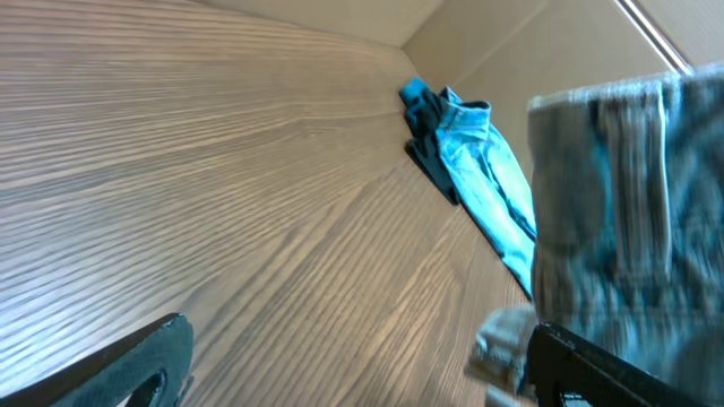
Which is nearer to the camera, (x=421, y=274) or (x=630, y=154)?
(x=630, y=154)

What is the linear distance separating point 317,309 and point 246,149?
0.499 feet

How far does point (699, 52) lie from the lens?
0.748 m

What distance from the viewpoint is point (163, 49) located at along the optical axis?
1.025 ft

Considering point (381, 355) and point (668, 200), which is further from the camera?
point (381, 355)

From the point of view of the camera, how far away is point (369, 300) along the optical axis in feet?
1.146

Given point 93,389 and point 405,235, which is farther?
point 405,235

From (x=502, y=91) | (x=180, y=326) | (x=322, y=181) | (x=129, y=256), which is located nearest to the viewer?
(x=180, y=326)

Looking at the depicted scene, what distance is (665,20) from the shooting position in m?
0.757

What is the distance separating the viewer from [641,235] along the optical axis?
0.106 metres

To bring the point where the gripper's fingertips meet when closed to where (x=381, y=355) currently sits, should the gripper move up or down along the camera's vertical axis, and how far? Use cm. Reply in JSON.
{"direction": "down", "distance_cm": 10.0}

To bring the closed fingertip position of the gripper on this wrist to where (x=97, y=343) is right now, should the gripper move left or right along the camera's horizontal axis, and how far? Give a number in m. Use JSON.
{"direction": "left", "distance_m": 0.129}

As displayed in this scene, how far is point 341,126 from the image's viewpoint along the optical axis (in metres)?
0.486

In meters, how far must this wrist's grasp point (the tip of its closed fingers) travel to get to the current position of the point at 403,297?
0.308

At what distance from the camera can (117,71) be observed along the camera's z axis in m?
0.266

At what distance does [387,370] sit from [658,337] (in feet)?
0.809

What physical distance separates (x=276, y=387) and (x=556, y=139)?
217mm

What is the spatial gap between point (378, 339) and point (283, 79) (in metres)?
0.310

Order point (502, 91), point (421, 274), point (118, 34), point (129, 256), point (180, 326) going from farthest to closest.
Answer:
point (502, 91) → point (421, 274) → point (118, 34) → point (129, 256) → point (180, 326)

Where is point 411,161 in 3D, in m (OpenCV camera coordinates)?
(0.080, -0.072, 0.611)

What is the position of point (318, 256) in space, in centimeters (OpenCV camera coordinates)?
(-4.0, 4.6, 32.7)

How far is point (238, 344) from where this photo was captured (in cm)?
23.1

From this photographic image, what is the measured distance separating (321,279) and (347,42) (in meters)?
0.511

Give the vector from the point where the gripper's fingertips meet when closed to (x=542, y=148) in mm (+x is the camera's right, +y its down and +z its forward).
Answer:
(60, -52, 26)

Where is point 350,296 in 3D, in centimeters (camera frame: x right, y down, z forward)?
(-1.2, 8.3, 33.2)

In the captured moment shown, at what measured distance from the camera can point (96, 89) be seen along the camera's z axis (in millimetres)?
246

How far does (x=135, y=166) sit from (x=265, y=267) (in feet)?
0.366
